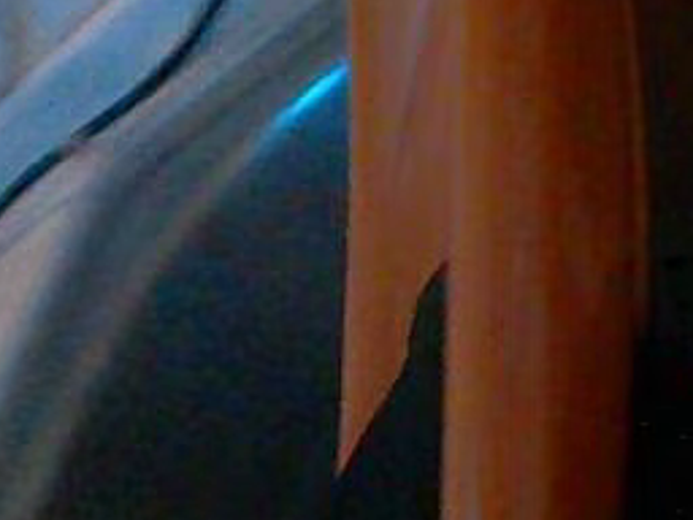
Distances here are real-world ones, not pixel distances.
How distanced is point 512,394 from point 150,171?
0.365m

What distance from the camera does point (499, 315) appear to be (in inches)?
2.55

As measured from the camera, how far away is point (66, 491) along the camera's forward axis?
307 millimetres

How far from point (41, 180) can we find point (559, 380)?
0.463 m

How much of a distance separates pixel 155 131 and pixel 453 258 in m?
0.384

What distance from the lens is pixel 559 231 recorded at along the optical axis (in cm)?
6.6

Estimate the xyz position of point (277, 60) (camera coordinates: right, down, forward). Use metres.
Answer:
(-0.024, -0.072, 0.392)

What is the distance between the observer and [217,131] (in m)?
0.394

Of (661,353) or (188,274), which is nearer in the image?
(661,353)

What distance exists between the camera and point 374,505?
0.070 metres

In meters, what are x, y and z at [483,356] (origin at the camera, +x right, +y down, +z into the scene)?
(0.008, 0.006, 0.064)

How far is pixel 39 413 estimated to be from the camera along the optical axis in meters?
0.351

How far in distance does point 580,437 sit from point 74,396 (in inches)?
11.51

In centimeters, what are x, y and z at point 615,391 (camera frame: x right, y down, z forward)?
(1.7, 0.8, 6.7)

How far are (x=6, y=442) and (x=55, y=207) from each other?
14.2 cm

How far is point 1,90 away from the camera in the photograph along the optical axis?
1.618 feet

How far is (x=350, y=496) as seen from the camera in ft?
0.232

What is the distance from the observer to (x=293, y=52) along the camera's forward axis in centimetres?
38.7

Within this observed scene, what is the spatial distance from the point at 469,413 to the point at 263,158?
0.987 feet
